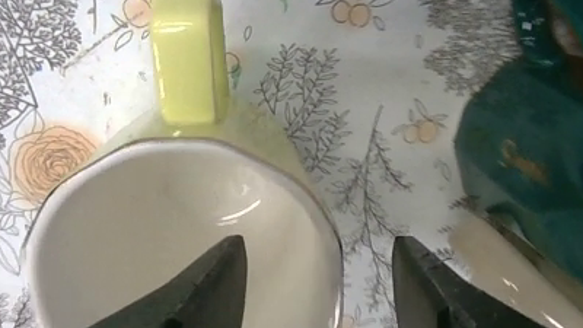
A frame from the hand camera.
Input: Would a robot that picked up the cream mug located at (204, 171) and carried it to the handle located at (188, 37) need to move it farther from the camera or closer to the camera?
A) closer
B) farther
Output: A
Input: Up or down: where is the handle in the image relative to the cream mug?
A) up
B) down
Output: A
Input: Sideways direction to move the gripper away from the handle?
A) left
B) right
Output: B
Input: Select right or left: which side of the gripper is the cream mug on in the image?
A) left
B) right
Output: A
